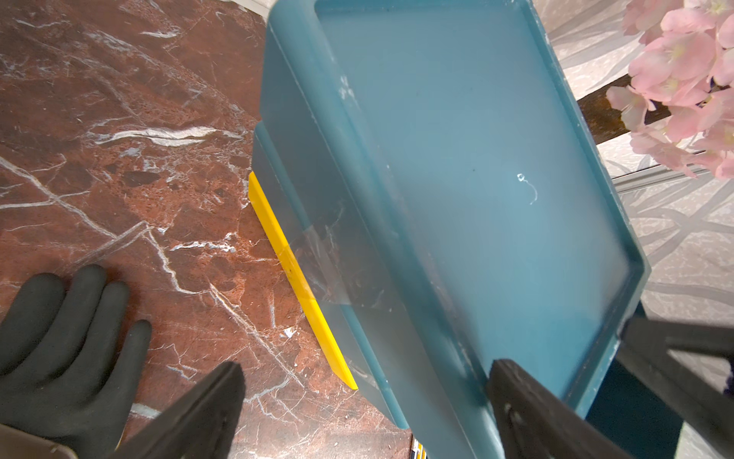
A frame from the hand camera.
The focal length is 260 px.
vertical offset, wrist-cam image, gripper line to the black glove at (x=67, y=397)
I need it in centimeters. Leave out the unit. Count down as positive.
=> 9.5
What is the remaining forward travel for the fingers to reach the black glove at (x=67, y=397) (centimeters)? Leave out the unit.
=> 5.0
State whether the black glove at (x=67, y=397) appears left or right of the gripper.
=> left
